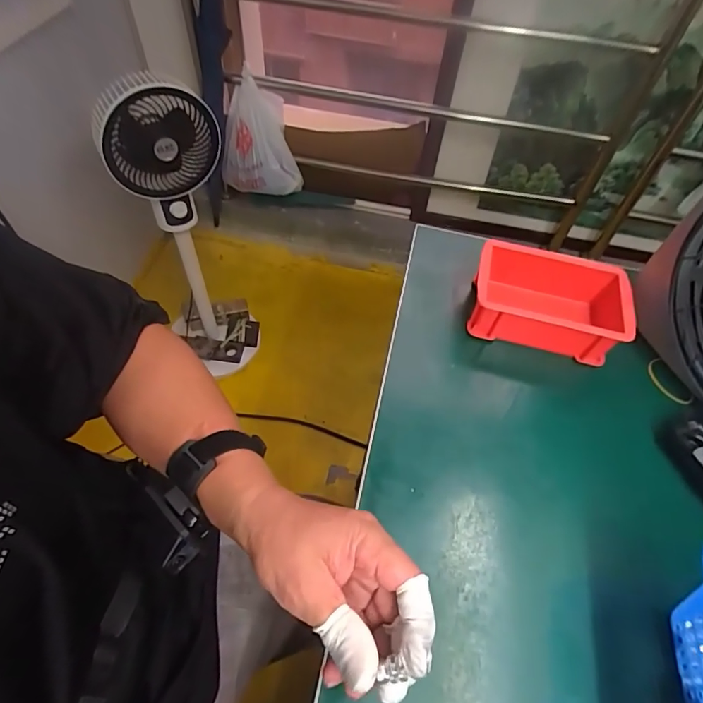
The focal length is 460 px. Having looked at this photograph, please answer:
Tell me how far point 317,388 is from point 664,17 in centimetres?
130.1

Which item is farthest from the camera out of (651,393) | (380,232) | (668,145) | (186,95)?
(380,232)

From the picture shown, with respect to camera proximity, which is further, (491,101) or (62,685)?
(491,101)

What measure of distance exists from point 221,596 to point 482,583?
29.3cm

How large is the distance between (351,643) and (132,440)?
23.2 centimetres

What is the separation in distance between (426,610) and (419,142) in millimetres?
1375

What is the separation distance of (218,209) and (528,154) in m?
1.081

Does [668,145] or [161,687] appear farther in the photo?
[668,145]

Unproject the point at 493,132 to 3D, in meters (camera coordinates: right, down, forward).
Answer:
(0.393, -0.609, 1.269)

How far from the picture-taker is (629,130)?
1.214 m

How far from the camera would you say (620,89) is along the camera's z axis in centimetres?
116.2

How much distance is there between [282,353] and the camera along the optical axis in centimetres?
155.6

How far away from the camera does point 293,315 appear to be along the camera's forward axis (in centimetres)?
164.4

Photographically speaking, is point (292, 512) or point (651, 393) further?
point (651, 393)

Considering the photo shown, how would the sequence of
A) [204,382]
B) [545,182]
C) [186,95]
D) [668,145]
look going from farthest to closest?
[545,182] > [668,145] > [186,95] > [204,382]

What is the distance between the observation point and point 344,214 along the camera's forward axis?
1637 millimetres

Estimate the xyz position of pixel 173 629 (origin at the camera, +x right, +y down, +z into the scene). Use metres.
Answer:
(-0.169, 0.264, 0.432)

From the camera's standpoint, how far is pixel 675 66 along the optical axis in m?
1.130

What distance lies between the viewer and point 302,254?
1.736m

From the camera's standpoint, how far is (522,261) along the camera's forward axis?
1.608 ft

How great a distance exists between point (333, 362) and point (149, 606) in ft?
3.756

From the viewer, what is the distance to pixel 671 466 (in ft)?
1.343

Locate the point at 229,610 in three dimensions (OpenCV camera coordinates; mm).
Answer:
(-131, 277, 488)
